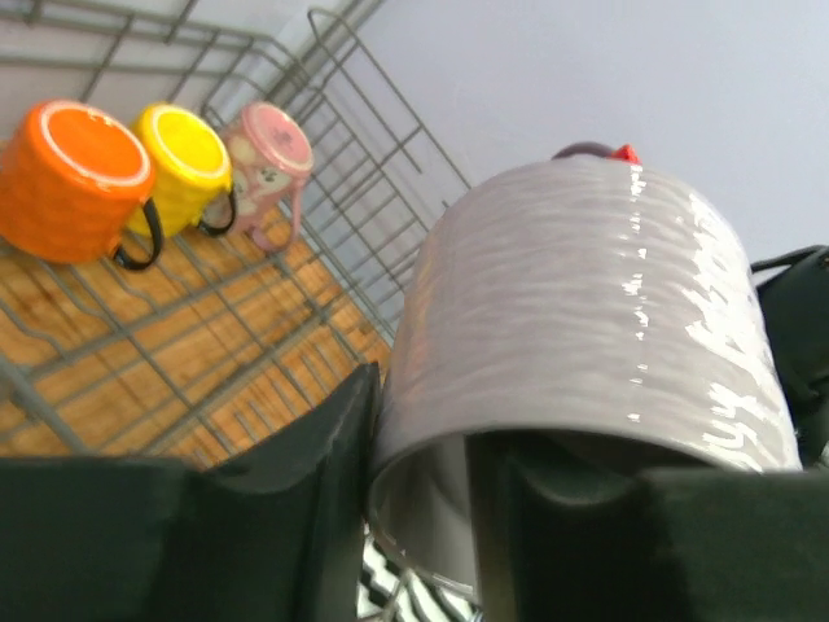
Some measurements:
Query: Would the yellow cup at x=188, y=154 sit on the left once the photo is rotated through 180 degrees? Answer in JSON.
Result: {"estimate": "no"}
Query: Which direction, left or right, in the camera's frame, would you tell someone to slide the pink cup at x=272, y=156 so it sits level with the gripper side to side? Answer in JSON.
Result: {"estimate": "right"}
